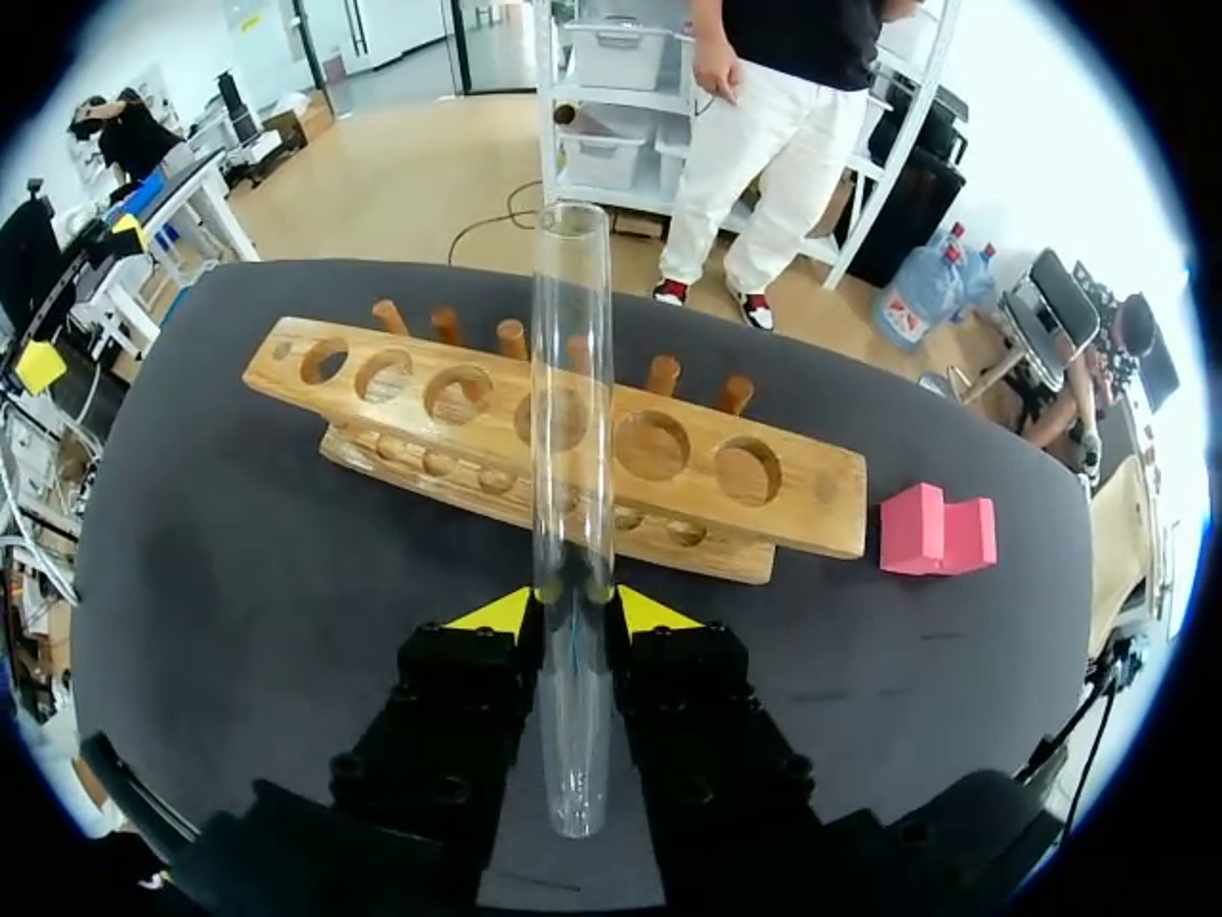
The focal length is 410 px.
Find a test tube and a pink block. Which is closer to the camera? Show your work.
Test tube: at (569, 323), depth ≈ 10.0 cm
Pink block: at (913, 530), depth ≈ 15.9 cm
Compare the depths: 10.0 < 15.9
Closer: test tube
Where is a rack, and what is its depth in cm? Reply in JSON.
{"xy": [646, 191], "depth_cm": 123.7}
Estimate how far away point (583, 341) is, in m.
0.100
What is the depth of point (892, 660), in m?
0.156
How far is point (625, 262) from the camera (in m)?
1.325
